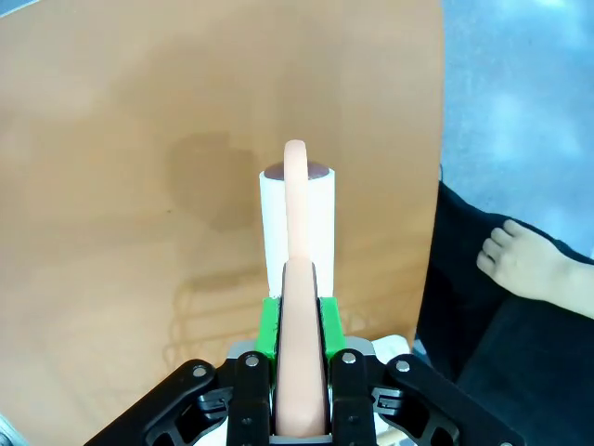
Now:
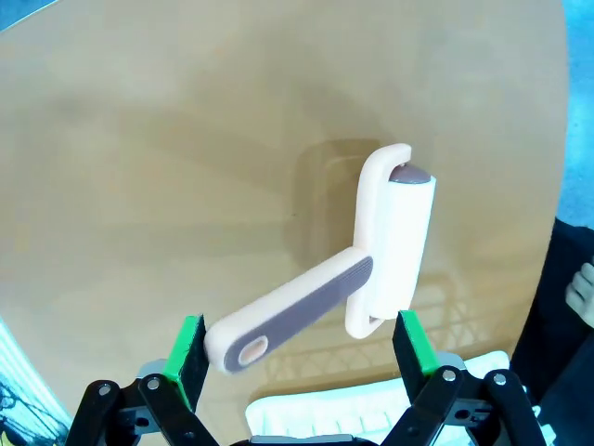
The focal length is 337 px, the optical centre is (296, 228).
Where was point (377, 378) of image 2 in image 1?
hidden
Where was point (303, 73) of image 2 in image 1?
[175, 83]
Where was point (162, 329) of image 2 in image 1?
[71, 317]
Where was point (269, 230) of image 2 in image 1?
[152, 222]
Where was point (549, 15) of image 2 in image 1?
[427, 14]
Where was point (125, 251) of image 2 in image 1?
[36, 244]
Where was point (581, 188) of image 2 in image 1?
[504, 183]
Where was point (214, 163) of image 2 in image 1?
[104, 164]
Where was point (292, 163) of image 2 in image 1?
[168, 161]
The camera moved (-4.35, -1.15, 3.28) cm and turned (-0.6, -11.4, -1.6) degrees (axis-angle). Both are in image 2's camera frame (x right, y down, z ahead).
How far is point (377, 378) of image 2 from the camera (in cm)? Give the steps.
In image 1: hidden, so can't triangulate
Depth by eye: about 32.7 cm
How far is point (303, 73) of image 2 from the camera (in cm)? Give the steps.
In image 1: (175, 83)
Lens distortion: too large to triangulate
Depth by eye: about 19.5 cm
